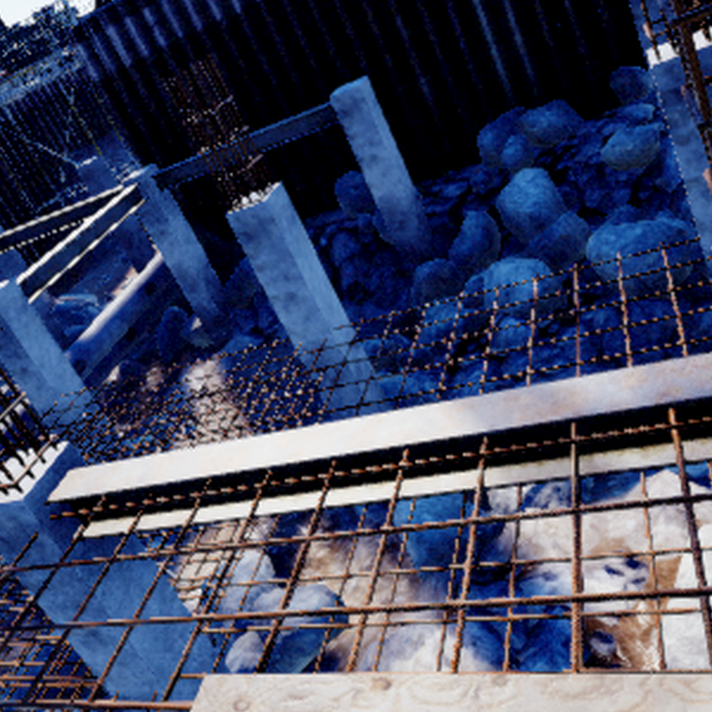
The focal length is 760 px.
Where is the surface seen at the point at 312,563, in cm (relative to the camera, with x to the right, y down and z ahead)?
(-66, 286, 1101)

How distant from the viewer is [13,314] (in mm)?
11438

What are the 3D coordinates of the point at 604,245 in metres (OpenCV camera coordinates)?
(3.42, -1.60, 10.80)

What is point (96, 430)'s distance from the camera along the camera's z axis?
12.6m

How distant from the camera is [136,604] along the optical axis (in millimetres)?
5925

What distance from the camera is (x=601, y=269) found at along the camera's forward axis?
428 inches

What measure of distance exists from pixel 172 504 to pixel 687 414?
3.22m

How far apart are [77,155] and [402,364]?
84.5 ft

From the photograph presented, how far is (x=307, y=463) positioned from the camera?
14.5 feet

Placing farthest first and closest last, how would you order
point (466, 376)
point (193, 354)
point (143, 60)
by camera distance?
1. point (193, 354)
2. point (143, 60)
3. point (466, 376)

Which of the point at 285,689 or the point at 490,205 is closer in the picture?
the point at 285,689

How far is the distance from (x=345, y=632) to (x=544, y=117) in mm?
9745

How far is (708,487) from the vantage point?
8.22m

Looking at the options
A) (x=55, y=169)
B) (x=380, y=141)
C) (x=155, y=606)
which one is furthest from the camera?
(x=55, y=169)

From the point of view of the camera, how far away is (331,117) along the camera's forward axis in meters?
13.7

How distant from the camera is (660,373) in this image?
382 centimetres

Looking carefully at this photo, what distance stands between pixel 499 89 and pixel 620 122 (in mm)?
2577

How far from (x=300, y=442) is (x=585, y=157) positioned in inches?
428

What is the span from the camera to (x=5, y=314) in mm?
11316

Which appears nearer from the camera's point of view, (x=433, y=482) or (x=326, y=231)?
(x=433, y=482)

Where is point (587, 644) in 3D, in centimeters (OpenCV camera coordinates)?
(189, 236, 679)

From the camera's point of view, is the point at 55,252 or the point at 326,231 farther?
the point at 326,231

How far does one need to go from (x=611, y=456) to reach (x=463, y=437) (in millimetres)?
734
